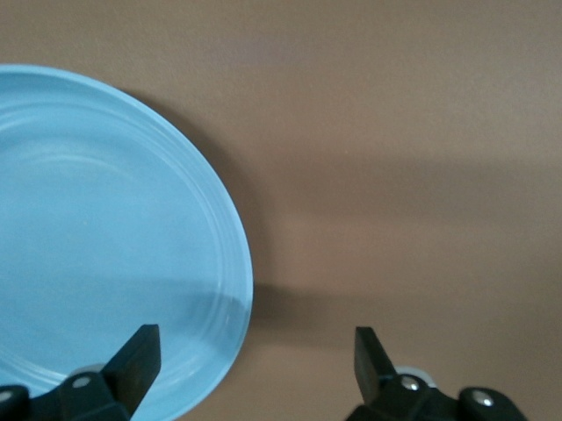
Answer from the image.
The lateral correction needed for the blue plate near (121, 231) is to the left.
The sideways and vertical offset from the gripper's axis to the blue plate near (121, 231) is 7.5 centimetres left and 4.7 centimetres up.
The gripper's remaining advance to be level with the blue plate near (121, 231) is 2.2 centimetres.
